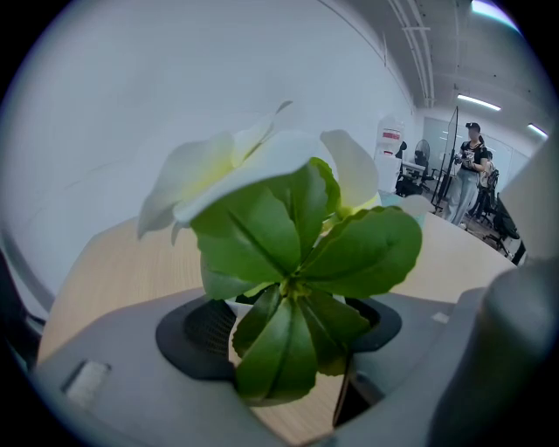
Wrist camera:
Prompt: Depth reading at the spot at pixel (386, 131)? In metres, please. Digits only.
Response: 1.073

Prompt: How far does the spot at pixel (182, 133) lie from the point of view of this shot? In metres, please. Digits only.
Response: 0.341

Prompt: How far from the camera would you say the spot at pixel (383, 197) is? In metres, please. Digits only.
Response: 0.274

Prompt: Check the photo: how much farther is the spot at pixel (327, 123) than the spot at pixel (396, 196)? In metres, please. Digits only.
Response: 0.404

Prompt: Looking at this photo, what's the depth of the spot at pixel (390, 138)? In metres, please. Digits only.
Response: 1.073

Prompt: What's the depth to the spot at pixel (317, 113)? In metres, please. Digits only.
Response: 0.610

